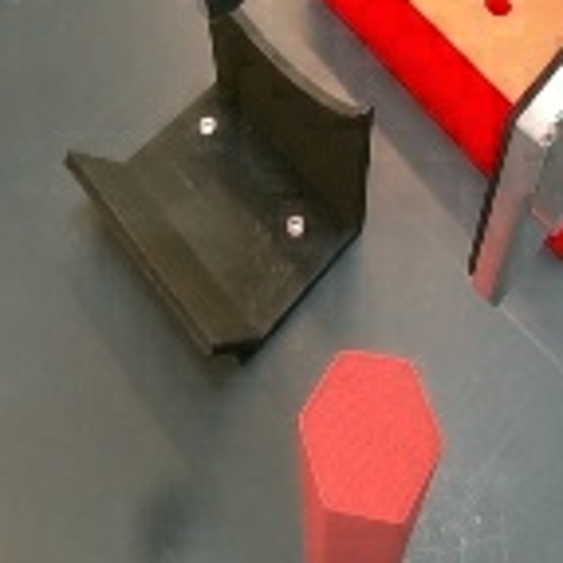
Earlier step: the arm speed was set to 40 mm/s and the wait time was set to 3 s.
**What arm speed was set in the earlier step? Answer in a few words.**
40 mm/s

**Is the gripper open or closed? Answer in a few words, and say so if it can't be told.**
Can't tell from this view.

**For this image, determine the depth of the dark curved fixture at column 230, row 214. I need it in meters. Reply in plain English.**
0.341 m, roughly.

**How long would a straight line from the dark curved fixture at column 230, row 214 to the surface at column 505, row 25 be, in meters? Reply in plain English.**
approx 0.173 m

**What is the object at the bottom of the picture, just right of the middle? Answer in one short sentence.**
It is a red block with a six-sided top.

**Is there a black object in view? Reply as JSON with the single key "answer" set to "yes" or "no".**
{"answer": "yes"}

